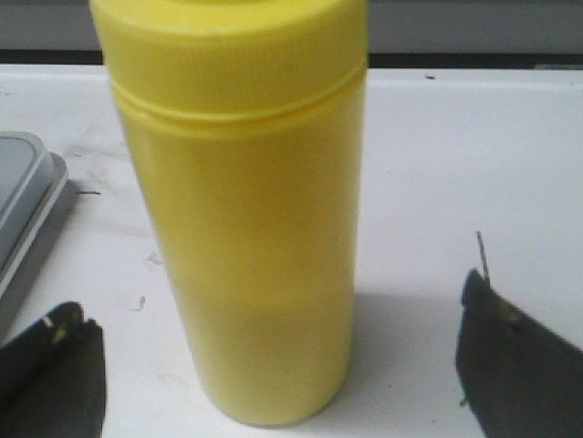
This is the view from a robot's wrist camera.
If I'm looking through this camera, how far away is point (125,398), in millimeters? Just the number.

222

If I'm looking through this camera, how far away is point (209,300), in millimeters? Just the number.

159

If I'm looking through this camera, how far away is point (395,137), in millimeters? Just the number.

330

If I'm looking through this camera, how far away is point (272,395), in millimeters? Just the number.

195

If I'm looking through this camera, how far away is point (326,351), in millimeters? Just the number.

191

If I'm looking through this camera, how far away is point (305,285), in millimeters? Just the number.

157

